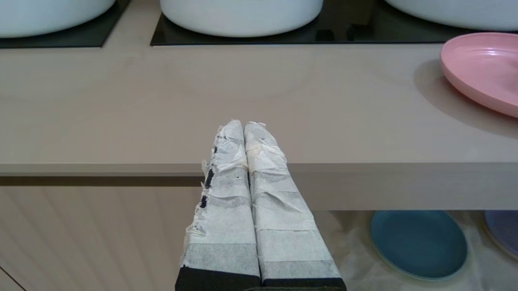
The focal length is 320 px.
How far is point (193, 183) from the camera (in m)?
0.324
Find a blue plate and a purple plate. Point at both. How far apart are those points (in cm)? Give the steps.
Blue plate: at (418, 244), depth ~ 65.4 cm
Purple plate: at (509, 230), depth ~ 63.7 cm
Gap across the image ~ 17.9 cm
Depth gap = 65.4 - 63.7 = 1.7 cm
Distance = sqrt(gap across the image**2 + depth gap**2) = sqrt(17.9**2 + 1.7**2) = 18.0 cm
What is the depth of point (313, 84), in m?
0.392
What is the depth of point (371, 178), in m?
0.316
